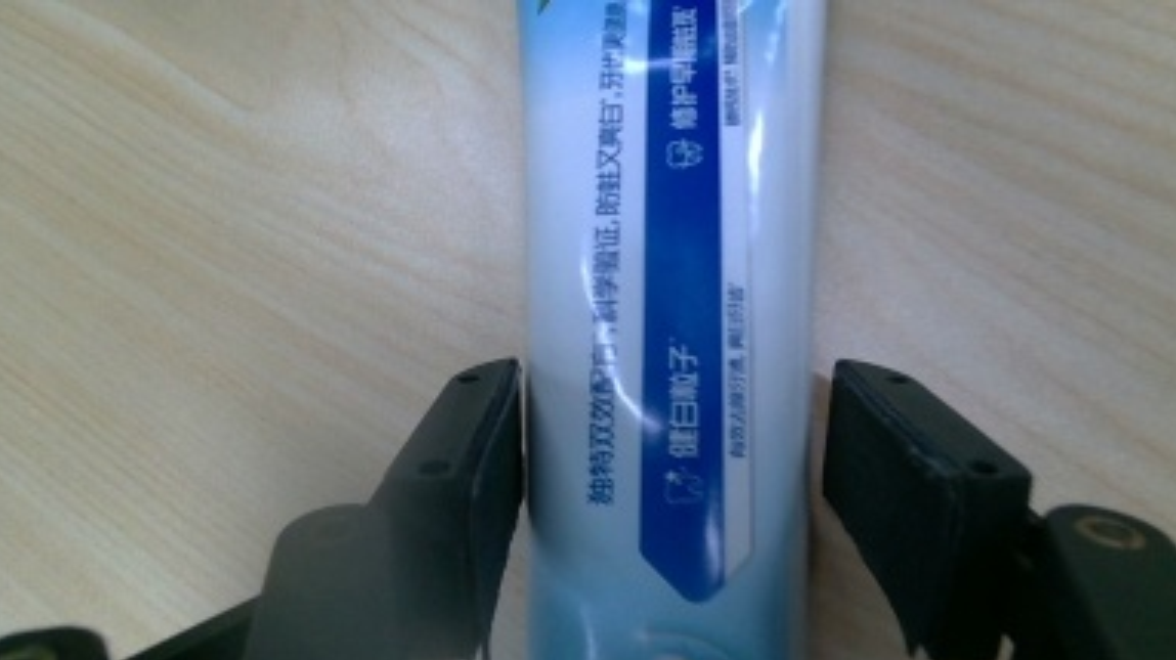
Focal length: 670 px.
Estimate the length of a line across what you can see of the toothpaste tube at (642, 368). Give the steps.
Actual span ≈ 3.6 cm
Edge pixels: (529, 368), (809, 368)
Apparent span = 809 - 529 = 280 px
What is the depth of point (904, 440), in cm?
7.3
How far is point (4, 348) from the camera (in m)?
0.136
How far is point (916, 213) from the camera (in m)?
0.114
